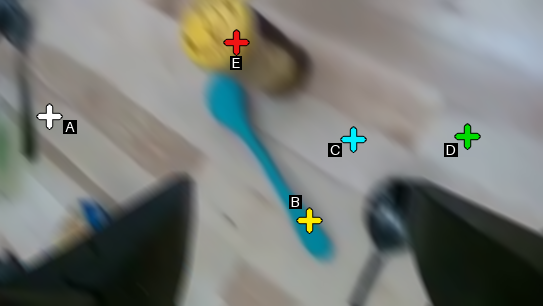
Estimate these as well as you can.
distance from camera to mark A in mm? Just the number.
498

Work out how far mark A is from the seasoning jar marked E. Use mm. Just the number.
319

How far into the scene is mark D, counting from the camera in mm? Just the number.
312

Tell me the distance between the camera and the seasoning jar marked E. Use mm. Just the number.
271

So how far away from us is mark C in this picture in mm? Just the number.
346

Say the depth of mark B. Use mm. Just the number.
348

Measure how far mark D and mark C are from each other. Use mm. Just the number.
78

